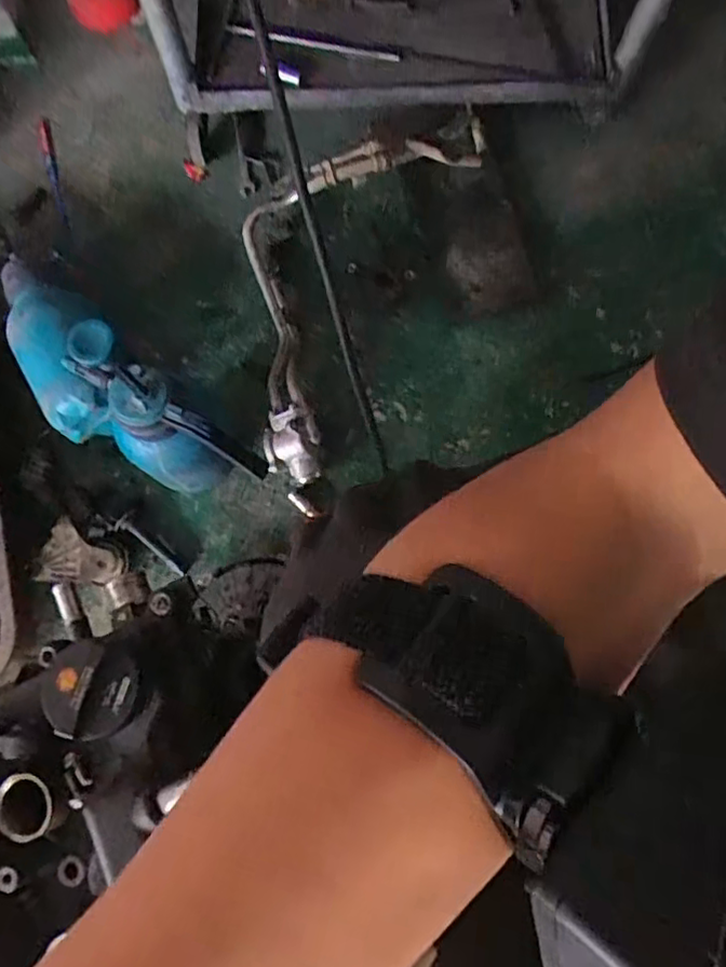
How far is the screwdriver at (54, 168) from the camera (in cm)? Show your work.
Edges: (42, 117), (63, 225)
Physical size across the line of sight: about 17.7 cm
Size in pixels = sqrt((63 - 42)^2 + (225 - 117)^2) = 110 px
Focal length: about 670 px
Depth = focal length * physical size / size in pixels = 670 * 17.7 / 110 = 107.8 cm
